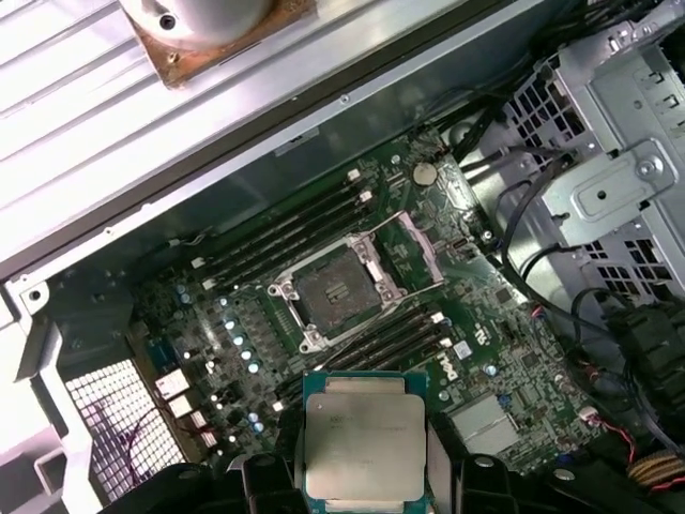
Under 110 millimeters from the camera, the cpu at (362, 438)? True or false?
False.
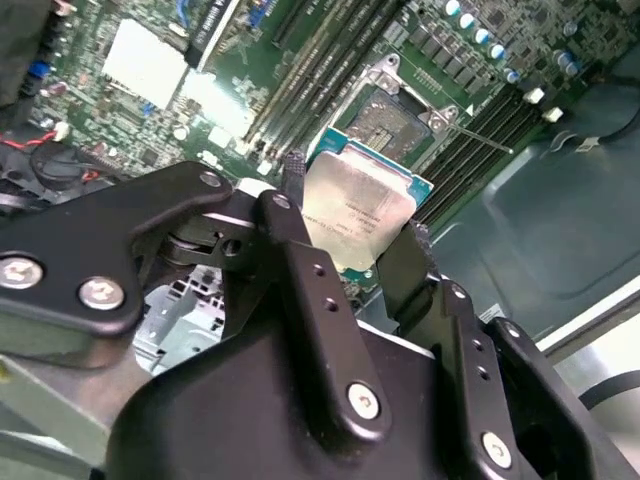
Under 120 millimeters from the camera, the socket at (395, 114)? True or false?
False.
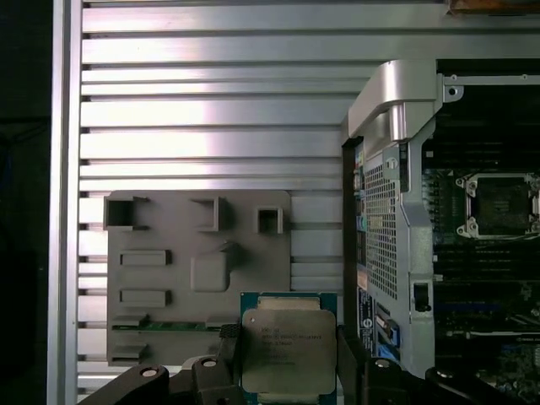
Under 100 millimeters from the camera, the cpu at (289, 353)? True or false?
False.
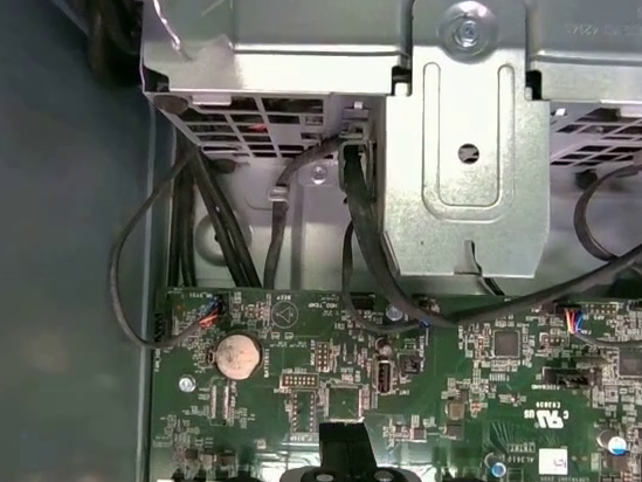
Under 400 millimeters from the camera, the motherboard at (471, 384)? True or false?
True.
